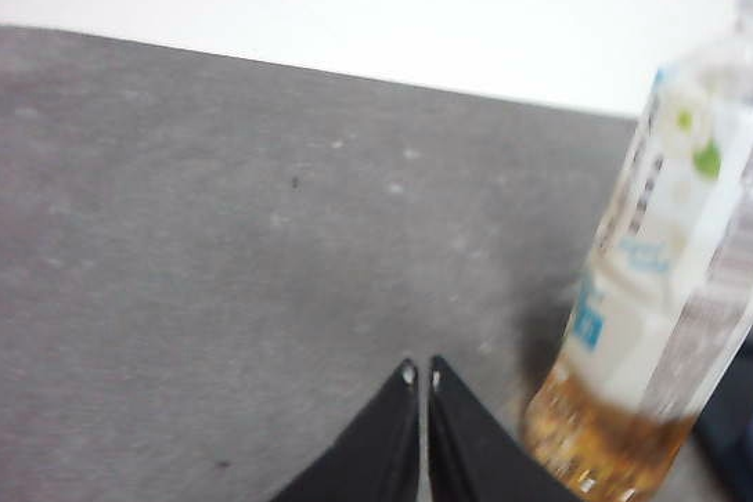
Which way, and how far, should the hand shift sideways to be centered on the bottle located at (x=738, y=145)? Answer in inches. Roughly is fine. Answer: Right by 4 inches
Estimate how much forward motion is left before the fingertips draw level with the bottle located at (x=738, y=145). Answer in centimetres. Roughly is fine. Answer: 9 centimetres
